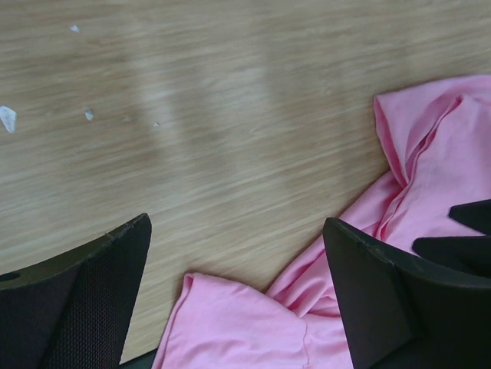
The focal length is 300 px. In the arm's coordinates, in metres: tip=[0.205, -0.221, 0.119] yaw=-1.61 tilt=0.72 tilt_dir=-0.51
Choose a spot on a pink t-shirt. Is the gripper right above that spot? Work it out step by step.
Pink t-shirt: pixel (433, 126)
Spot straight below the gripper: (191, 178)
Error right in the picture ≈ 0.250 m
Error up in the picture ≈ 0.040 m
Picture right, in the arm's axes = (cos(yaw), sin(yaw)) = (cos(-1.61), sin(-1.61)) = (-0.039, -0.999)
Picture up, in the arm's axes = (-sin(yaw), cos(yaw)) = (0.999, -0.039)
Move = error right * picture right + error up * picture up = 0.250 * (-0.039, -0.999) + 0.040 * (0.999, -0.039) = (0.030, -0.251) m
New position = tip + move = (0.205, -0.221) + (0.030, -0.251) = (0.235, -0.472) m
Distance to move = sqrt(0.030^2 + (-0.251)^2) = 0.253 m
Lined up (within 0.02 m)? 0.253 >= 0.02, so no
